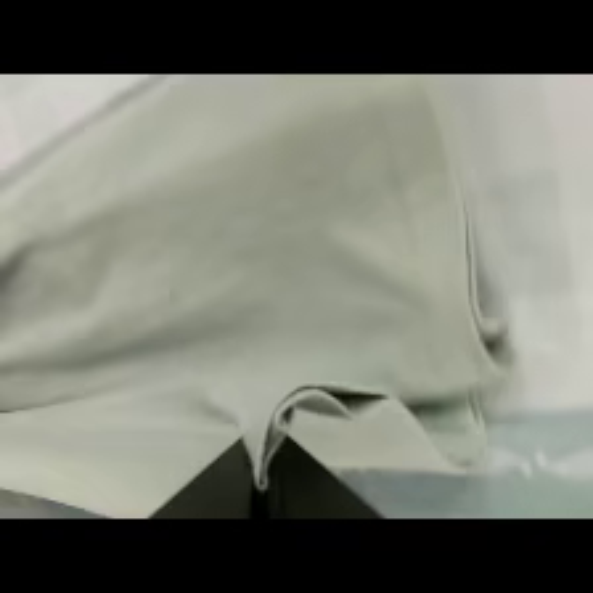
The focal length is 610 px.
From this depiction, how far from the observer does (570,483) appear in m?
0.225

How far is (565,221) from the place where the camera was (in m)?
0.208

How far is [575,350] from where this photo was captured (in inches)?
8.45

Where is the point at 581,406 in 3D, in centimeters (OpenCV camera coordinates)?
(11.5, 2.7, 21.7)

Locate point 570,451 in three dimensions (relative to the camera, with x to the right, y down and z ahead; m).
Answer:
(0.114, 0.044, 0.222)

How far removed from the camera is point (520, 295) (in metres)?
0.221

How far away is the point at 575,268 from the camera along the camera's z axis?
209 mm

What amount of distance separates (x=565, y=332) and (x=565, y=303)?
0.034 ft

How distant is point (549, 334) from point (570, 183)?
0.173 ft

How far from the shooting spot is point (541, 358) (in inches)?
8.72

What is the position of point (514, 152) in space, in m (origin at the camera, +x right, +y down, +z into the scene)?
(0.090, -0.062, 0.212)

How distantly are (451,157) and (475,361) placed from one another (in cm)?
7.8

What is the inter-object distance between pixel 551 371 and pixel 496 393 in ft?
0.072

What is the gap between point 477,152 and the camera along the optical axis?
21.9 centimetres

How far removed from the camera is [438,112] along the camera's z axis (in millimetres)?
223

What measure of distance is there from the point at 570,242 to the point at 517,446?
0.079 metres

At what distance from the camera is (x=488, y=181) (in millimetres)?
219

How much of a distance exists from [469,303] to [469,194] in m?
0.040
